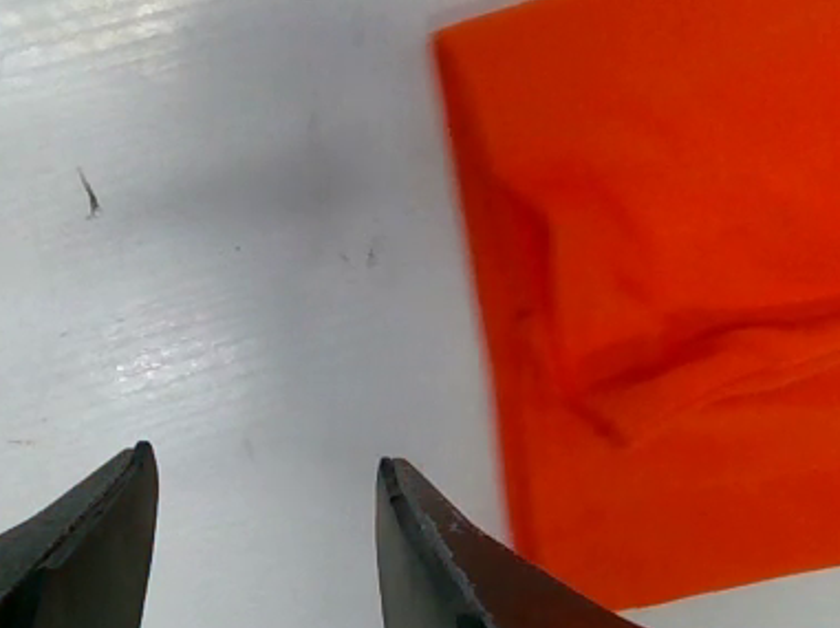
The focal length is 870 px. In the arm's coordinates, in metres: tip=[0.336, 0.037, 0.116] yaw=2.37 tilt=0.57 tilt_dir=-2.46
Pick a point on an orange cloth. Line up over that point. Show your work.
Orange cloth: pixel (730, 146)
Going straight down, the gripper lands at: (253, 317)
Offset right in the picture ≈ 0.131 m
Offset up in the picture ≈ 0.051 m
Picture right, in the arm's axes = (cos(yaw), sin(yaw)) = (cos(2.37), sin(2.37)) = (-0.717, 0.697)
Picture up, in the arm's axes = (-sin(yaw), cos(yaw)) = (-0.697, -0.717)
Move = offset right * picture right + offset up * picture up = 0.131 * (-0.717, 0.697) + 0.051 * (-0.697, -0.717) = (-0.129, 0.055) m
Goal = tip + move = (0.336, 0.037) + (-0.129, 0.055) = (0.207, 0.092) m
Length of the move = sqrt((-0.129)^2 + 0.055^2) = 0.140 m
Lined up before moving (within 0.02 m)? 0.140 >= 0.02, so no
